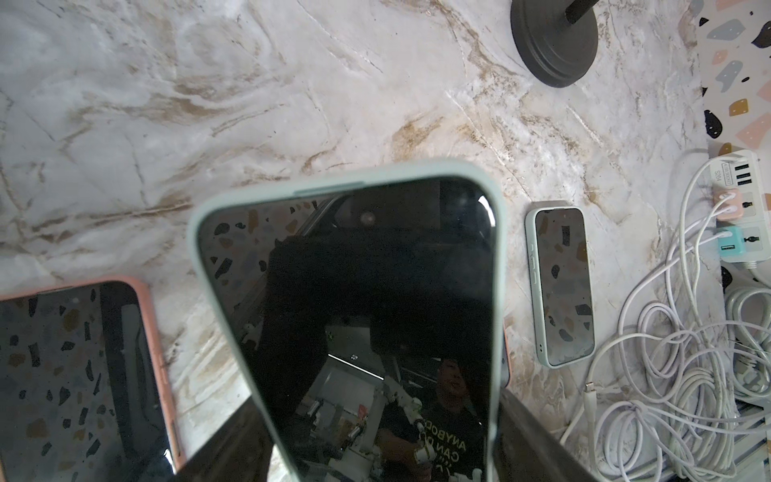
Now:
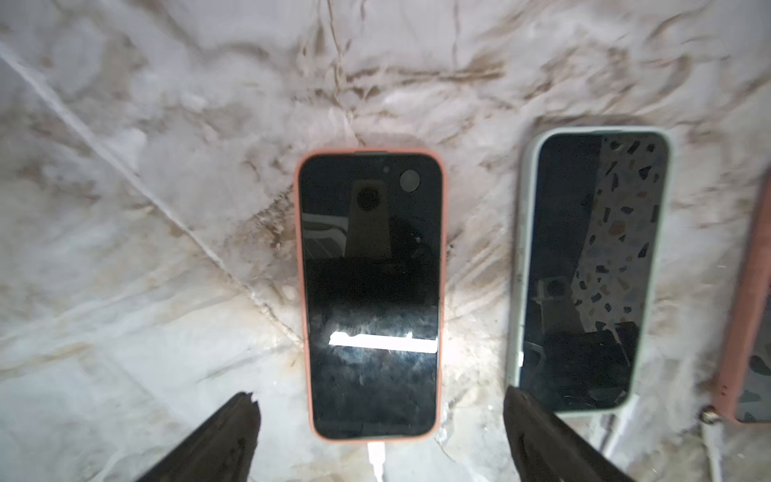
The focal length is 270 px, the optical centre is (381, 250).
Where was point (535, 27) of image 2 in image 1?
[211, 170]
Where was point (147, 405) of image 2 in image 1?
out of view
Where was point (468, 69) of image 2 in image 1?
[159, 206]
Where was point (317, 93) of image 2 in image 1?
[1, 245]
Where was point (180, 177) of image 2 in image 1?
out of view
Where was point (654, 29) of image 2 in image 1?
[304, 163]
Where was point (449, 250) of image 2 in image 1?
[175, 348]
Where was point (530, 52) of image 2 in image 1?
[212, 187]
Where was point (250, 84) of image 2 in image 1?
out of view
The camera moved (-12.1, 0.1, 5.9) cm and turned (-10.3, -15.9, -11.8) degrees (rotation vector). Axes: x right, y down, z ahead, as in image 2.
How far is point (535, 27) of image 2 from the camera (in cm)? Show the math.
Match in image 1: (211, 170)
Lens distortion: small, but non-square pixels can throw off triangulation
Depth ≈ 13.2 cm
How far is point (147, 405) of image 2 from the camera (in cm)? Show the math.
Match in image 1: out of view, so can't triangulate
Depth ≈ 15.2 cm
